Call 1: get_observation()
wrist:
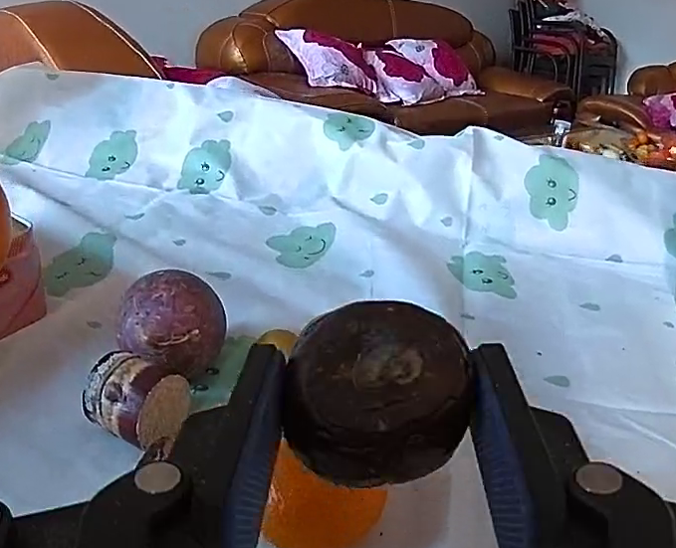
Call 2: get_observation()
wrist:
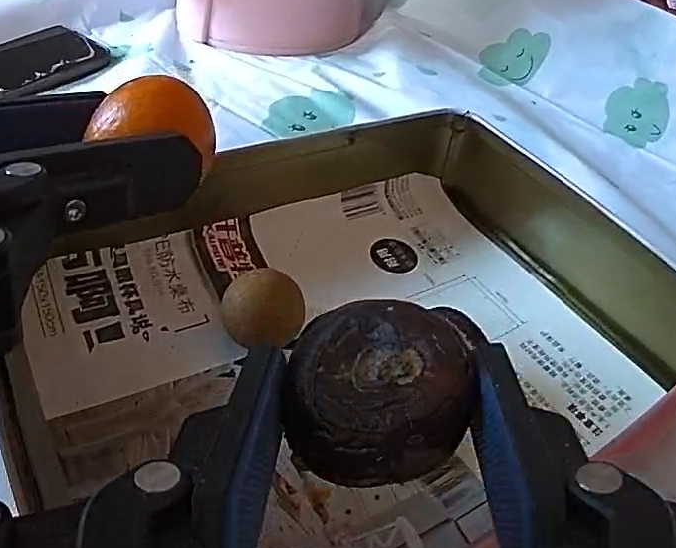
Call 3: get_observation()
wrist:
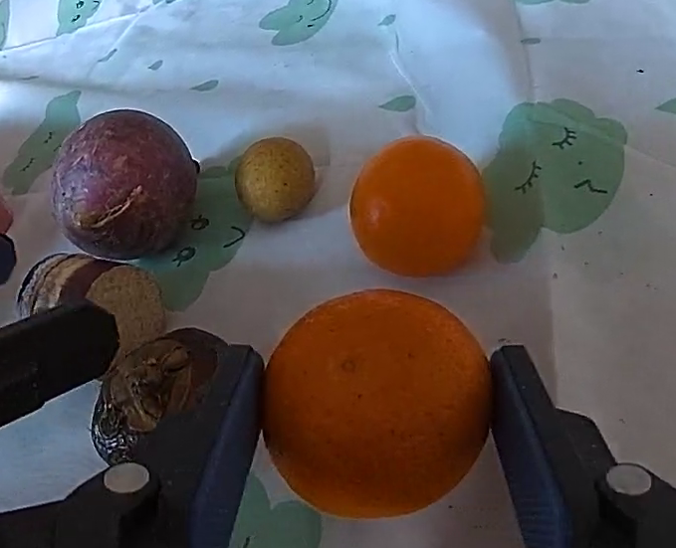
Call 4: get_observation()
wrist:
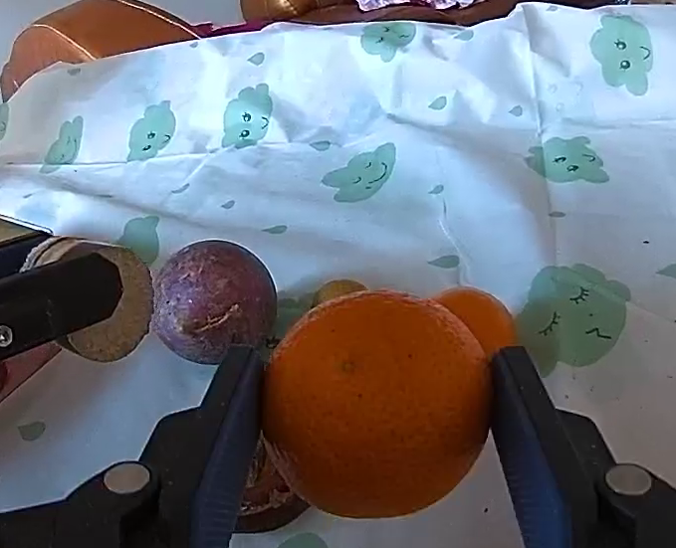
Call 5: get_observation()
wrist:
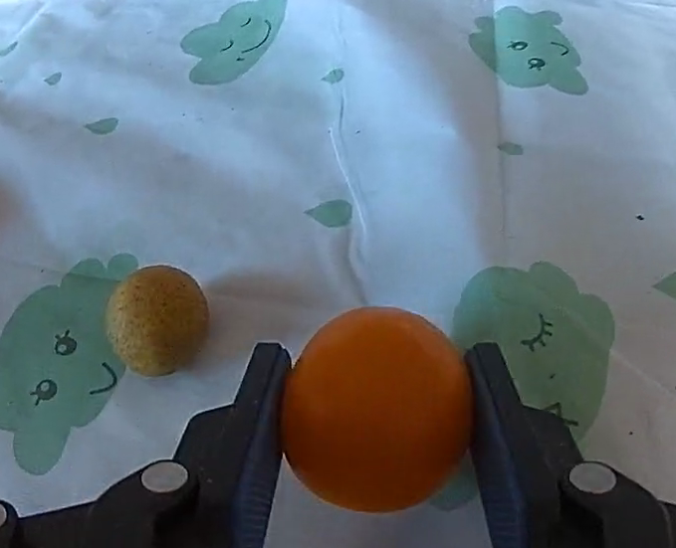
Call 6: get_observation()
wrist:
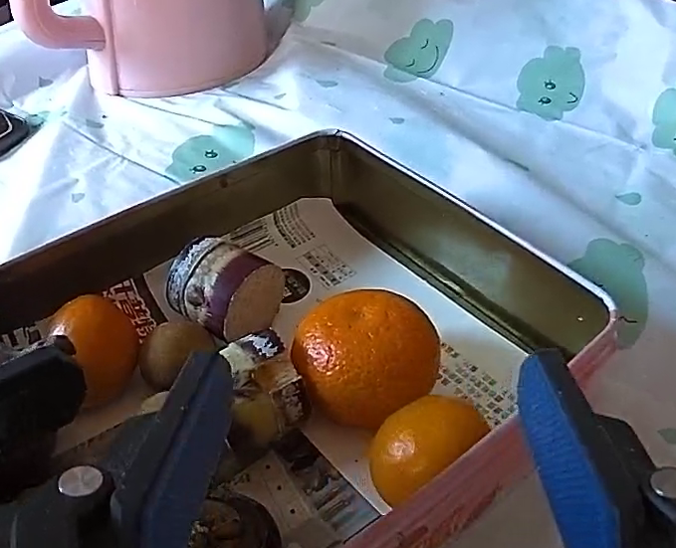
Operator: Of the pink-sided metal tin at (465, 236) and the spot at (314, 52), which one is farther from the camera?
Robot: spot at (314, 52)
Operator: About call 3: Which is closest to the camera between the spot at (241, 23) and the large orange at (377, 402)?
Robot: large orange at (377, 402)
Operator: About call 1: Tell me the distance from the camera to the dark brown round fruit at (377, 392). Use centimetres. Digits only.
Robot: 11
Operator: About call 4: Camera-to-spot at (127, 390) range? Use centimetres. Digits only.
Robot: 24
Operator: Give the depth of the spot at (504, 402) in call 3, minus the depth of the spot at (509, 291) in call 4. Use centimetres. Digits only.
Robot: -13
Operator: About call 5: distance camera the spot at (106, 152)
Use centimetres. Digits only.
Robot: 20
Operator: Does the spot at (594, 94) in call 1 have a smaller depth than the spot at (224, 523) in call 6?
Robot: no
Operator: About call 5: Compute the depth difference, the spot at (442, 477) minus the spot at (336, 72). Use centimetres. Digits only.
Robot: -11
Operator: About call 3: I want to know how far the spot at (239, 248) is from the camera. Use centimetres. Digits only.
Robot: 19
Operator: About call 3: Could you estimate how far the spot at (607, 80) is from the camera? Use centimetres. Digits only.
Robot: 19
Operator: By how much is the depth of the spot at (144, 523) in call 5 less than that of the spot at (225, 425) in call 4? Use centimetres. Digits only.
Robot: 2
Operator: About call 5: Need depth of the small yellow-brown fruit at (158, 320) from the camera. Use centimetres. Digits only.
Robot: 14
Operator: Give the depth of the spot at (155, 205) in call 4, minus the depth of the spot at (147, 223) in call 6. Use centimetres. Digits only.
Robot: 16
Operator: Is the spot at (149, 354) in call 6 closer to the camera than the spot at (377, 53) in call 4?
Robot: yes
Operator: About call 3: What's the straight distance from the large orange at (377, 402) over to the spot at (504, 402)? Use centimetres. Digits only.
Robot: 2
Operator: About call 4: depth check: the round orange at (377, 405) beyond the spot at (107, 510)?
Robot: yes
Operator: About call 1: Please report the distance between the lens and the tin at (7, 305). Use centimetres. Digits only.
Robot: 27
